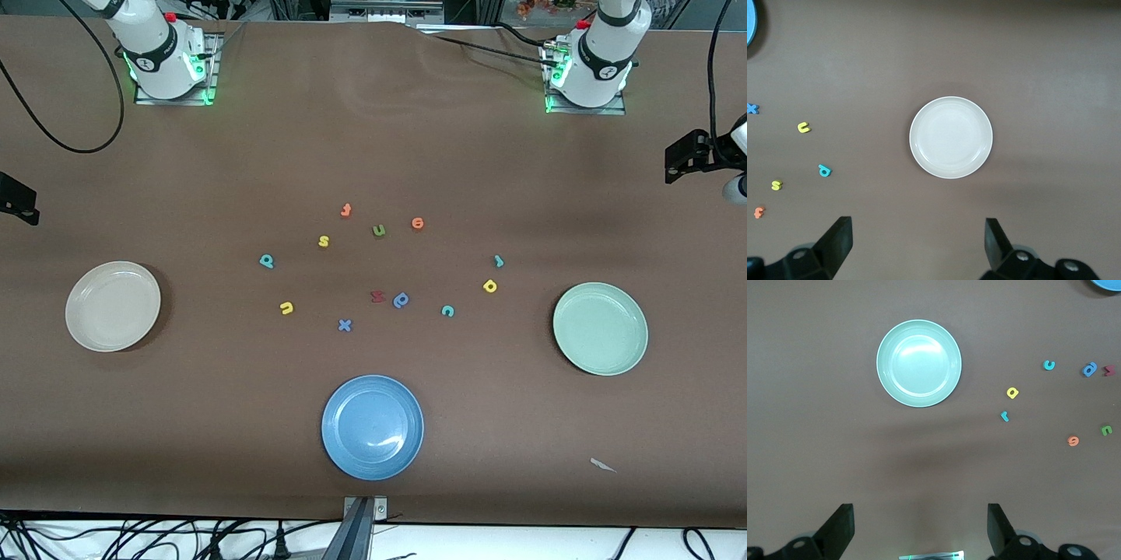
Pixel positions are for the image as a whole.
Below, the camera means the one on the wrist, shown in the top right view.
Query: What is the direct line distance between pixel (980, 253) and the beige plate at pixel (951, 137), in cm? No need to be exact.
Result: approx. 33 centimetres
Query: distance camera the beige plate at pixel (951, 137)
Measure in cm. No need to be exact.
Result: approx. 56 centimetres
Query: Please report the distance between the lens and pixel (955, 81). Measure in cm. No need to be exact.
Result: approx. 54 centimetres
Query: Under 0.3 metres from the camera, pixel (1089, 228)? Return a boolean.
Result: false
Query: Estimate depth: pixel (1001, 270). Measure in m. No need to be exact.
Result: approx. 0.09 metres
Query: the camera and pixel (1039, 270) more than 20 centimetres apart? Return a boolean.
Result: false
